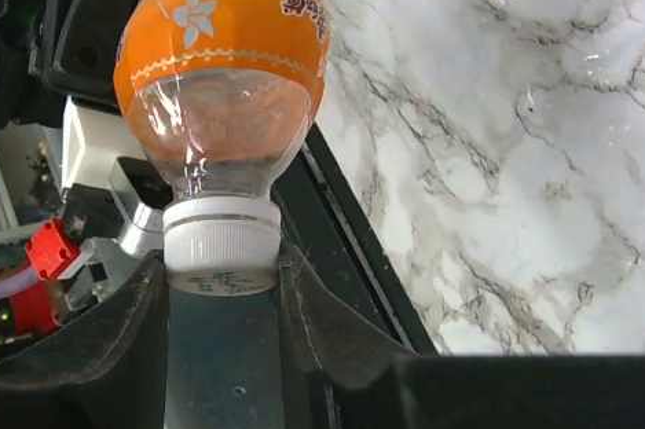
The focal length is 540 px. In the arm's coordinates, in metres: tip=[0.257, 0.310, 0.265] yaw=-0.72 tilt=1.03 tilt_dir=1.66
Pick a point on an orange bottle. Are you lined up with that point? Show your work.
Orange bottle: at (226, 30)
Where the gripper would land if lowered straight down: (578, 150)
Gap right in the image ≈ 0.010 m (measured in the arm's xy plane; from this camera angle, the point appears left of the landing spot)
Gap up in the image ≈ 0.059 m
Image right, in the arm's axes = (cos(yaw), sin(yaw)) = (cos(-0.72), sin(-0.72)) = (0.752, -0.659)
Image up, in the arm's axes = (-sin(yaw), cos(yaw)) = (0.659, 0.752)
Move = gap right * image right + gap up * image up = 0.010 * (0.752, -0.659) + 0.059 * (0.659, 0.752) = (0.046, 0.038) m
Goal = tip + move = (0.257, 0.310) + (0.046, 0.038) = (0.303, 0.348) m
Length of the move = sqrt(0.046^2 + 0.038^2) = 0.060 m
Lined up (within 0.02 m)? 0.060 >= 0.02, so no
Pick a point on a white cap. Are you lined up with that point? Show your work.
White cap: at (222, 250)
Where the gripper would land if lowered straight down: (578, 150)
Gap right in the image ≈ 0.017 m (measured in the arm's xy plane; from this camera angle, the point appears left of the landing spot)
Gap up in the image ≈ 0.010 m (measured in the arm's xy plane; from this camera angle, the point appears below the landing spot)
Image right, in the arm's axes = (cos(yaw), sin(yaw)) = (cos(-0.72), sin(-0.72)) = (0.752, -0.659)
Image up, in the arm's axes = (-sin(yaw), cos(yaw)) = (0.659, 0.752)
Move = gap right * image right + gap up * image up = 0.017 * (0.752, -0.659) + 0.010 * (0.659, 0.752) = (0.019, -0.004) m
Goal = tip + move = (0.257, 0.310) + (0.019, -0.004) = (0.276, 0.306) m
Length of the move = sqrt(0.019^2 + (-0.004)^2) = 0.019 m
Lined up (within 0.02 m)? 0.019 < 0.02, so yes
